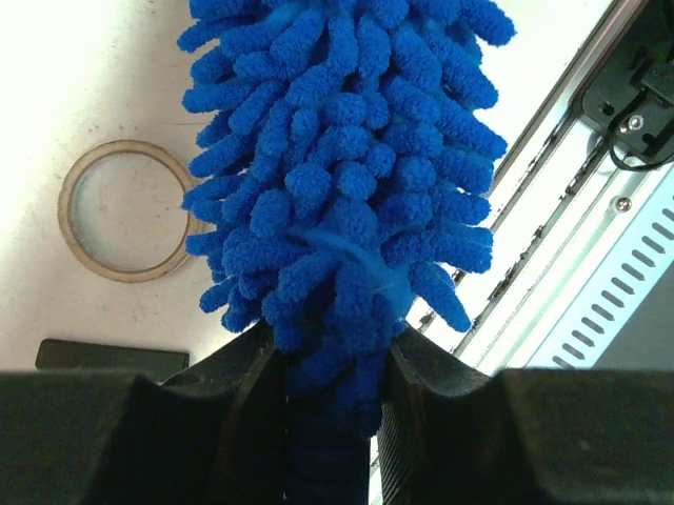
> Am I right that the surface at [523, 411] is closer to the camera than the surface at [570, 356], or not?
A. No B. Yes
B.
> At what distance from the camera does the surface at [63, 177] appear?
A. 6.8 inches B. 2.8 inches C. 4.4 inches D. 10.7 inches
D.
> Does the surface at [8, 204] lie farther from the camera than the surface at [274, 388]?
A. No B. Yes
B.
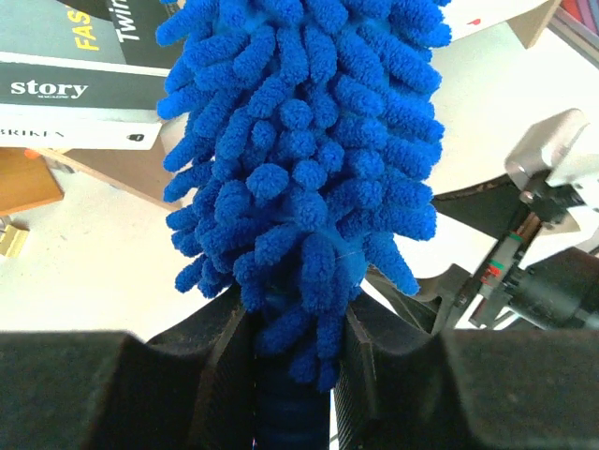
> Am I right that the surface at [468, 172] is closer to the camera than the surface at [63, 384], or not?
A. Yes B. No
B.
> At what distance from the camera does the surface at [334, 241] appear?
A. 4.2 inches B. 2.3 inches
A.
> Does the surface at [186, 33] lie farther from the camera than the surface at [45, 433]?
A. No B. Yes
B.
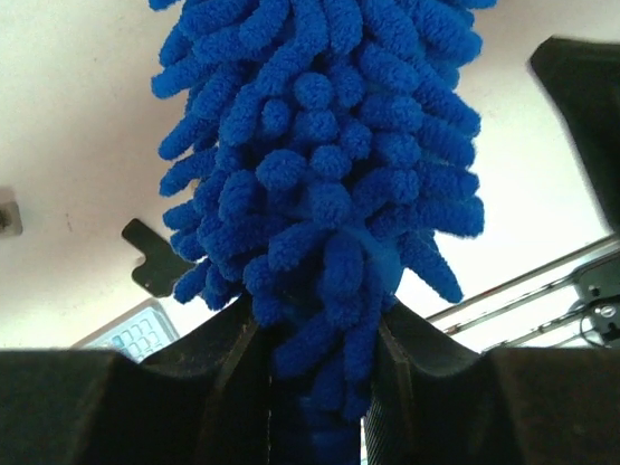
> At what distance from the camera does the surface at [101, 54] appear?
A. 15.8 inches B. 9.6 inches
A.
